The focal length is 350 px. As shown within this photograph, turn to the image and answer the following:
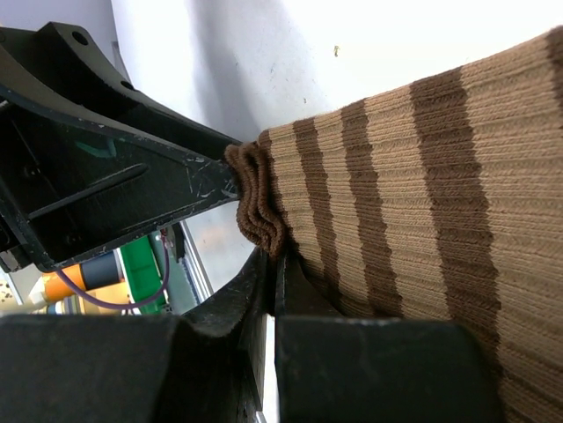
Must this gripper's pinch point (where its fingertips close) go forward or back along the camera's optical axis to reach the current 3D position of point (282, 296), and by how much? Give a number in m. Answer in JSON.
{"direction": "back", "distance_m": 0.060}

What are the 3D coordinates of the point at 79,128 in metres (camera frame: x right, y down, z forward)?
(-0.080, -0.031, 0.131)

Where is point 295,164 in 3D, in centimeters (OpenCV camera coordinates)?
(0.2, -1.5, 11.8)

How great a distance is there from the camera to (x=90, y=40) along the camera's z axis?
0.576ft

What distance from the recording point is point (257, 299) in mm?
90

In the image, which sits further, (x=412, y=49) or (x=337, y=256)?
(x=337, y=256)

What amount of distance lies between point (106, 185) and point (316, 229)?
8.7cm

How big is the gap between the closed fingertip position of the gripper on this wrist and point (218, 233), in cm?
12.6

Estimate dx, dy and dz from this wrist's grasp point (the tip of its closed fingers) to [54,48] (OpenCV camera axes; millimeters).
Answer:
(-104, -94, 10)

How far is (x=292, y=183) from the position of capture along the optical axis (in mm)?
121

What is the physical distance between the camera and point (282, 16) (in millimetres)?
115

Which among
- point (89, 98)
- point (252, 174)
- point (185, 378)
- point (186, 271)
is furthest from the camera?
point (186, 271)

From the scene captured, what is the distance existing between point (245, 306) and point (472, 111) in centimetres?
6.3

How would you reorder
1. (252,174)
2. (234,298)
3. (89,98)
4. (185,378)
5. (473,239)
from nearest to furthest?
1. (185,378)
2. (473,239)
3. (234,298)
4. (252,174)
5. (89,98)

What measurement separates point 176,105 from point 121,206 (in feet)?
0.544

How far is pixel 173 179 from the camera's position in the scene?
13.5cm

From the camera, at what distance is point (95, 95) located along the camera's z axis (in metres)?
0.161

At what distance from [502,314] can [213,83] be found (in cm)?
17.4

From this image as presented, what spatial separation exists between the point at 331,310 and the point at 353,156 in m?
0.040

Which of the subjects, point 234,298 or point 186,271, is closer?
point 234,298

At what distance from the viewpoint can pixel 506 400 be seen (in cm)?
6.8

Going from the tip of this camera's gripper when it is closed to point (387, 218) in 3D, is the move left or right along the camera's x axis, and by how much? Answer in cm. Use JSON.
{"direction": "right", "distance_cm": 3.0}

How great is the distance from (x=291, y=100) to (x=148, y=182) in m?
0.065

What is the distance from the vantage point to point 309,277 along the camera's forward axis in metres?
0.126

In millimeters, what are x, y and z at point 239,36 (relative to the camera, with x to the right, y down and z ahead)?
(-21, -74, 147)

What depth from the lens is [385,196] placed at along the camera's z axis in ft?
0.276

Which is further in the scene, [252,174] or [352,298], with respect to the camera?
[252,174]
